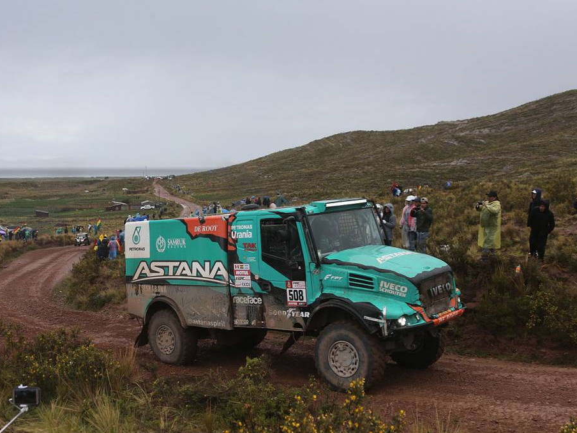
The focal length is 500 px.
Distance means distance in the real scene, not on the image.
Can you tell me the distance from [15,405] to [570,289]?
10.00 meters

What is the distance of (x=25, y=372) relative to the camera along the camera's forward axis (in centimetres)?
748

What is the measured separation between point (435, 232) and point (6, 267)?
25624 millimetres

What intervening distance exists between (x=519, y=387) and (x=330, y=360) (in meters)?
2.76

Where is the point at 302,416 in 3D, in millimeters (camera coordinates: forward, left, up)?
(5574, -150, -2224)

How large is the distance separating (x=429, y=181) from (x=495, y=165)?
7.90m

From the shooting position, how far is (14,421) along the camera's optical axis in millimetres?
6044

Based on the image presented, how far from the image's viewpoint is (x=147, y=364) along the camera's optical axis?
8760 mm

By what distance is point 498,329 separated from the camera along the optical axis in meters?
10.0

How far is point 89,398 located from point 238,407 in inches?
86.7

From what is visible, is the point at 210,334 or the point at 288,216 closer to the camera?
the point at 288,216

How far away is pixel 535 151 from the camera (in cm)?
5663

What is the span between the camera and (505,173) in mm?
45463

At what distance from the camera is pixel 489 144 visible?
7375cm

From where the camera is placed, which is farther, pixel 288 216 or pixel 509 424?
pixel 288 216

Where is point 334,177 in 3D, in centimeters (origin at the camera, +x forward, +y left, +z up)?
(6782, -613, 531)

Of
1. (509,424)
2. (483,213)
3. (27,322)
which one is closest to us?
(509,424)

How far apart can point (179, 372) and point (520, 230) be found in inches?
441

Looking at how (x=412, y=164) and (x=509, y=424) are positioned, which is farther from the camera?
(x=412, y=164)

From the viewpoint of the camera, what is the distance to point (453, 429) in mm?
5777

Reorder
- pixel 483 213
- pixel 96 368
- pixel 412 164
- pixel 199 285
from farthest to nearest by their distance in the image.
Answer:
1. pixel 412 164
2. pixel 483 213
3. pixel 199 285
4. pixel 96 368

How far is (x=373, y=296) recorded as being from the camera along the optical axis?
24.0ft

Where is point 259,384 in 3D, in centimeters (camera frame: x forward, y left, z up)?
(649, 38, -218)
